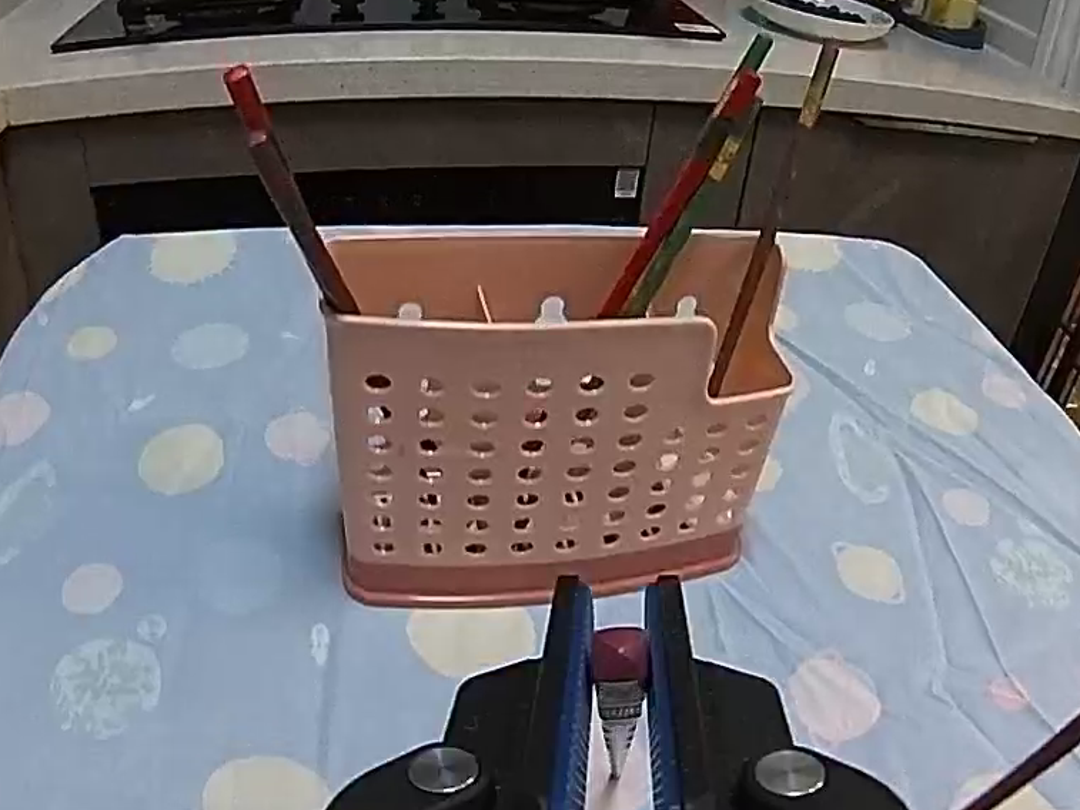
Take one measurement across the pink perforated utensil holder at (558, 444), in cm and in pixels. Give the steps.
Real size ≈ 17.6 cm
Edges: (334, 421), (780, 410)
Size in the image = sqrt((780 - 334)^2 + (421 - 410)^2) = 446 px
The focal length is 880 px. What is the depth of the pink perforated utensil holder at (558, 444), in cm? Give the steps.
Distance from the camera = focal length * real size / size in the image = 880 * 17.6 / 446 = 34.7 cm
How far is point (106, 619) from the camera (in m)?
0.323
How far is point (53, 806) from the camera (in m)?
0.249
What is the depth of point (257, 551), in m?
0.372
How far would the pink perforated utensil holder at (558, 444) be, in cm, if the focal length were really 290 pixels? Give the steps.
Distance from the camera = focal length * real size / size in the image = 290 * 17.6 / 446 = 11.4 cm
